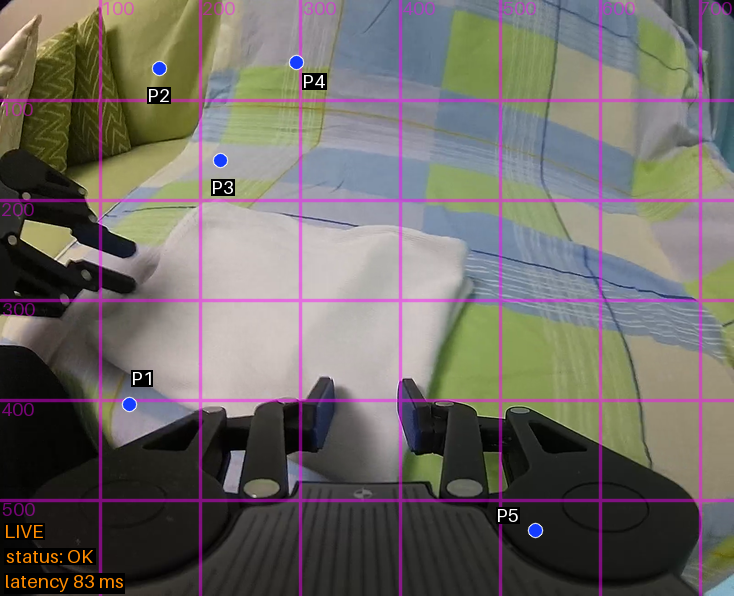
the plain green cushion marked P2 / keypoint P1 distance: 72 centimeters
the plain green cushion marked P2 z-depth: 48 centimeters
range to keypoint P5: 4 centimeters
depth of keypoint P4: 44 centimeters
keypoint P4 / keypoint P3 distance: 21 centimeters
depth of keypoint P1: 17 centimeters
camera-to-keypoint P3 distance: 45 centimeters
